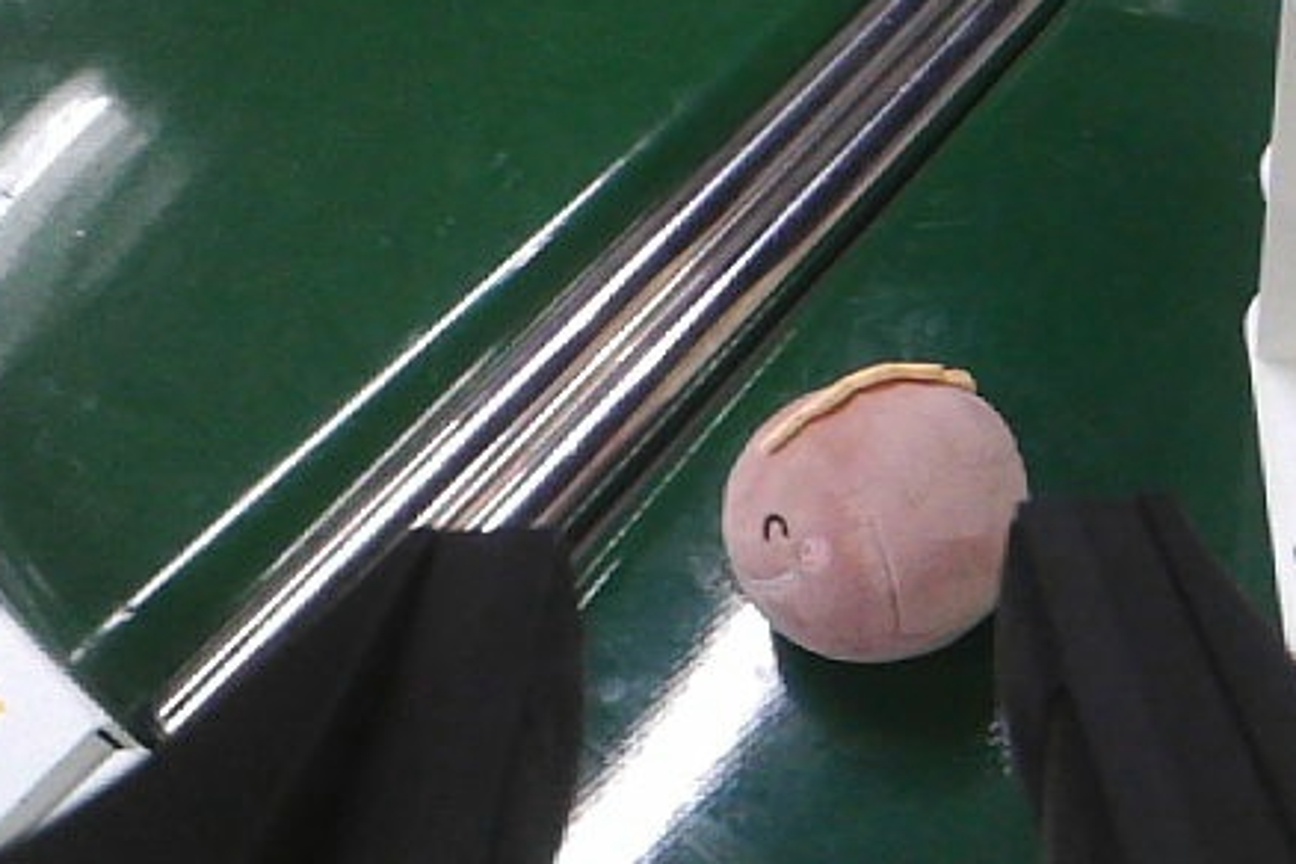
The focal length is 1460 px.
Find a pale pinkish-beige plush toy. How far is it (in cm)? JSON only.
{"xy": [874, 495], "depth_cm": 40.8}
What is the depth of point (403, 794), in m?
0.082
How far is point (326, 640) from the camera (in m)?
0.092
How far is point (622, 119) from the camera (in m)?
0.635
